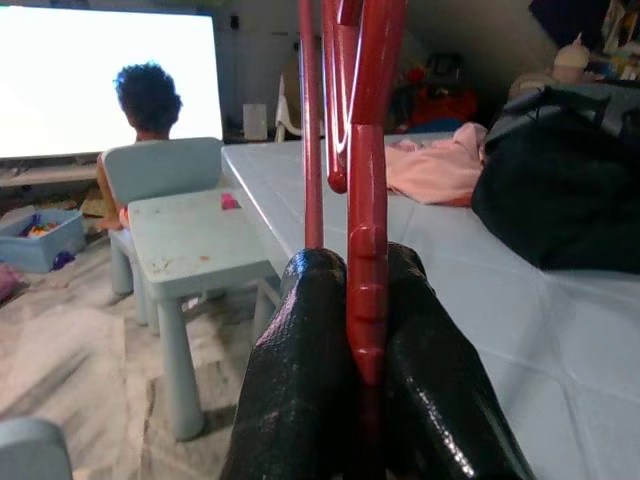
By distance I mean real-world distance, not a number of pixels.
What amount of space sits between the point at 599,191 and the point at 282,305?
38.5 cm

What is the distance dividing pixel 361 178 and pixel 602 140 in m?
0.436

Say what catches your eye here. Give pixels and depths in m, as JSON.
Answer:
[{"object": "person", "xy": [148, 99], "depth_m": 1.172}]

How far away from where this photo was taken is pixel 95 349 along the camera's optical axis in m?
1.325

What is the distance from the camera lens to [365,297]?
6.1 centimetres

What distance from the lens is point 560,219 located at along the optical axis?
1.149 feet

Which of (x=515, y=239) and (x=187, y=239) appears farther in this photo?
(x=187, y=239)

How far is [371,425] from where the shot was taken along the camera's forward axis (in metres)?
0.060

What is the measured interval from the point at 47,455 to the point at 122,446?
2.722ft

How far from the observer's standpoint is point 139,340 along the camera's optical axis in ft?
4.483

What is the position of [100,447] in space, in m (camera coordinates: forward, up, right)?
(1.008, -0.519, -0.557)

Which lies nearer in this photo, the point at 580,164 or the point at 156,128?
the point at 580,164

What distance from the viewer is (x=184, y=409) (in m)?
0.990

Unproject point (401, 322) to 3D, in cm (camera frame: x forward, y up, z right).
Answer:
(6.3, -1.3, 1.2)

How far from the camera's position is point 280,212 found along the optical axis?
1.461 feet

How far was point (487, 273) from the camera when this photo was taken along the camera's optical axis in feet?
1.074

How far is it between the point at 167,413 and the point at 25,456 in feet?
2.879

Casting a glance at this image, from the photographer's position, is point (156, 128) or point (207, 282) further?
point (156, 128)
